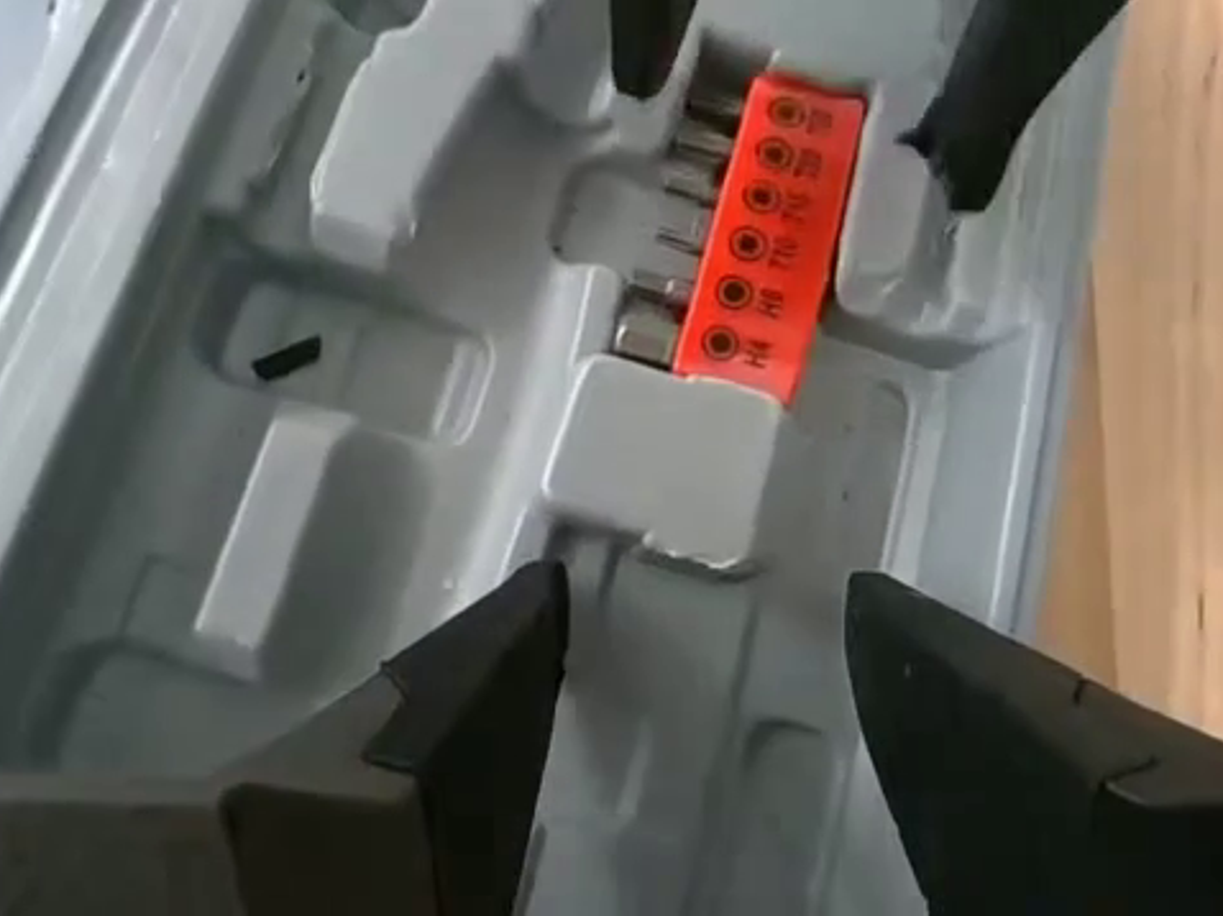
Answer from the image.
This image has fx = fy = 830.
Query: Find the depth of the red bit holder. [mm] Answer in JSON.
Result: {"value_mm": 113}
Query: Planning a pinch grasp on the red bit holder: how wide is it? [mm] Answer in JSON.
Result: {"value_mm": 17}
